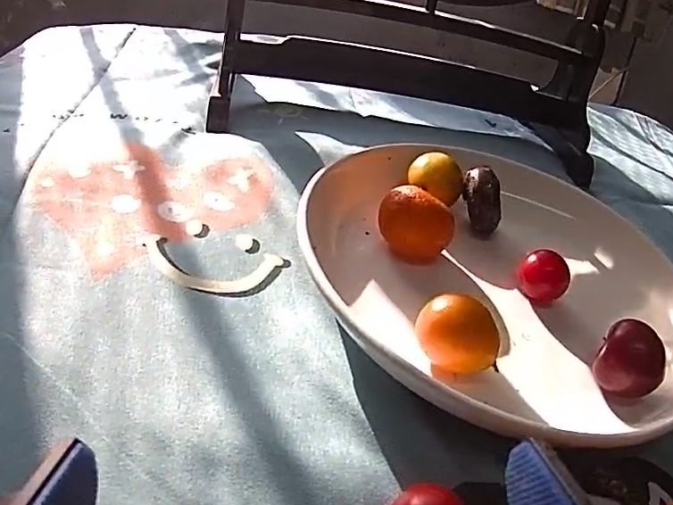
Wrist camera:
**What's the grasp width for the orange located at (416, 224)?**
approximately 1.8 inches

**From the orange located at (416, 224), how far is the white plate located at (540, 393)?**
approximately 4.4 inches

